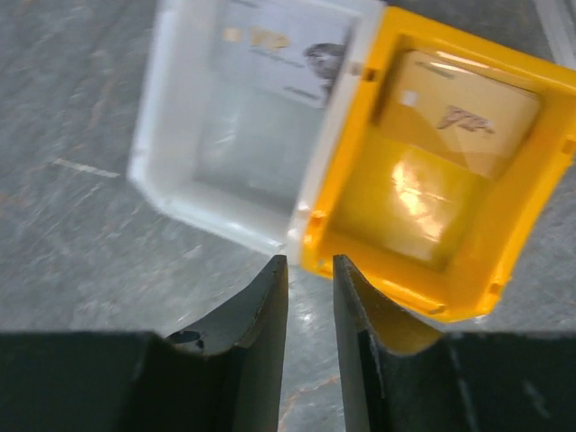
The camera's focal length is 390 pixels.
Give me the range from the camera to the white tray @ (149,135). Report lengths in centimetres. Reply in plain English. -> Seen from the camera, the white tray @ (149,135) lies at a depth of 25.1 centimeters.
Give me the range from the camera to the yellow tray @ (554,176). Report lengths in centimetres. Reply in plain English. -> In this image, the depth of the yellow tray @ (554,176) is roughly 19.7 centimeters.
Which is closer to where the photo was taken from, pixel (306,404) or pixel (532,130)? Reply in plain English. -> Of pixel (306,404) and pixel (532,130), the camera is closer to pixel (532,130).
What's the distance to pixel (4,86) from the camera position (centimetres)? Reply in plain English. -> From the lens, pixel (4,86) is about 35.6 centimeters away.
